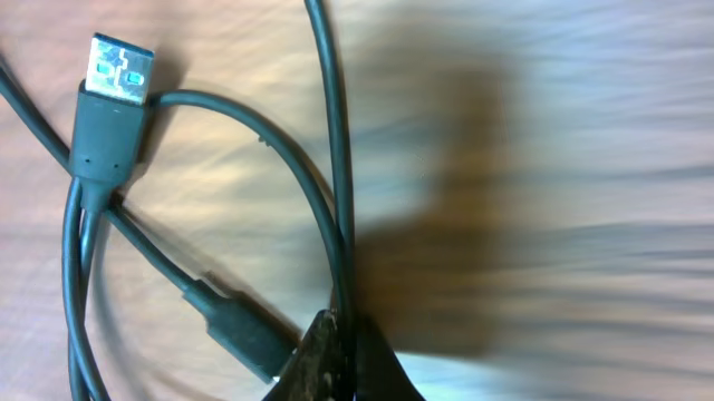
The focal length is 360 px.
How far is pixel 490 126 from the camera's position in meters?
0.082

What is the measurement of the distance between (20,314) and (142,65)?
11.1 cm

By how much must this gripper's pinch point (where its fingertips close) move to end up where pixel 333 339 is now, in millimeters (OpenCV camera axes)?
(-4, -5, -19)

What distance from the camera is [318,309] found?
0.102m

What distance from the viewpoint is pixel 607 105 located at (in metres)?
0.076

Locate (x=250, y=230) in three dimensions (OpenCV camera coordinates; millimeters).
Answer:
(-29, 9, 102)

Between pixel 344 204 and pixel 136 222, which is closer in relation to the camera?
pixel 344 204

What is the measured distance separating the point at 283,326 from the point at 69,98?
3.72 inches

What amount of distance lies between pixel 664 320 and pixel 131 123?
0.139m

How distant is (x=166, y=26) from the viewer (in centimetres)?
9.6

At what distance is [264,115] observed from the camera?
0.094 meters

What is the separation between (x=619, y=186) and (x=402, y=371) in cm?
6.1

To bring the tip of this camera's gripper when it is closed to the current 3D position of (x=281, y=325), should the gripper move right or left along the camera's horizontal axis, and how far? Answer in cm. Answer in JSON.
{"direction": "left", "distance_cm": 2.1}

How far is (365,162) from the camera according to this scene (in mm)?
91

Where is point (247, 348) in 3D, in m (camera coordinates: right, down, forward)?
(-0.030, 0.042, 0.102)

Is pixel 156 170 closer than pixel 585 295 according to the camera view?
No

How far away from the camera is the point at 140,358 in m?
0.122

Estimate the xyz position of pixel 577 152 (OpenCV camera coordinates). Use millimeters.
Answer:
(49, -10, 79)

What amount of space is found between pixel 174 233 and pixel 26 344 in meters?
0.086

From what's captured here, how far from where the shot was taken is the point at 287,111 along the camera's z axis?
0.305 ft

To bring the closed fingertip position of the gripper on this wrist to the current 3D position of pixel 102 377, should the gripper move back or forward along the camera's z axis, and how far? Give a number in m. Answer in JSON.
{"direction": "forward", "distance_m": 0.034}

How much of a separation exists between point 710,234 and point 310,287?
93 millimetres

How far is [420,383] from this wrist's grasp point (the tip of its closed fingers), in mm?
25

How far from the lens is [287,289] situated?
0.338 ft
